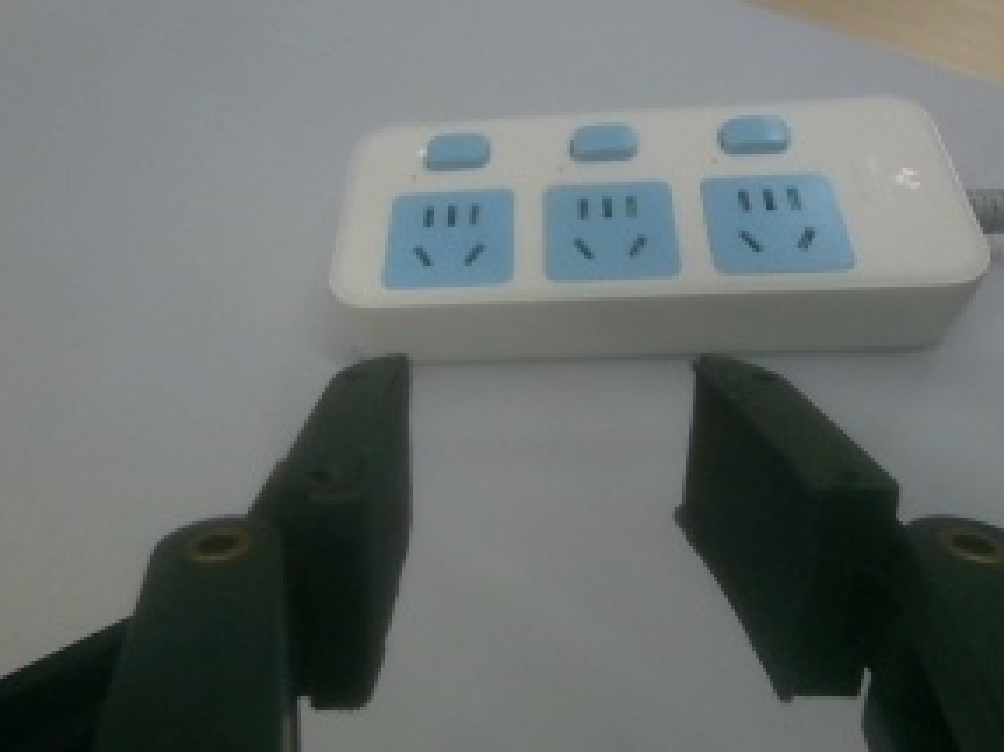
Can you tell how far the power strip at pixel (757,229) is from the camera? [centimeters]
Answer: 19.5
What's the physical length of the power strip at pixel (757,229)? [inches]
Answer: 6.5
